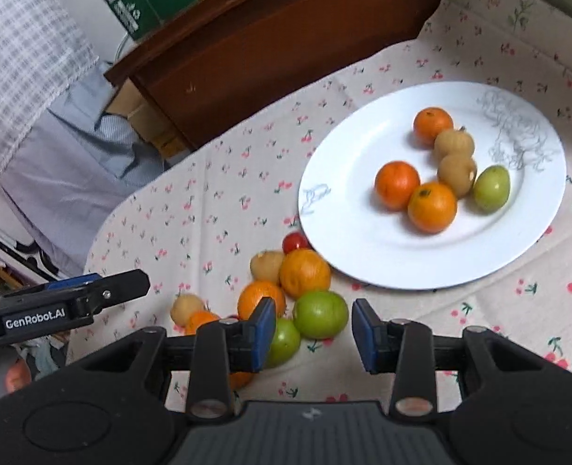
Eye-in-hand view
Query: Which of the white plate at x=353, y=237 or the surface at x=74, y=213 is the shorter distance from the camera? Tell me briefly.
Result: The white plate at x=353, y=237 is nearer.
Query: How far away does the surface at x=257, y=377 sit from the point where this was shot in cm? Tell me briefly.
Result: Estimated at 21.4 cm.
Query: Give the depth of the surface at x=50, y=126 relative to the camera. In cm, please. Tell me briefly.
Result: I'd estimate 53.5 cm.
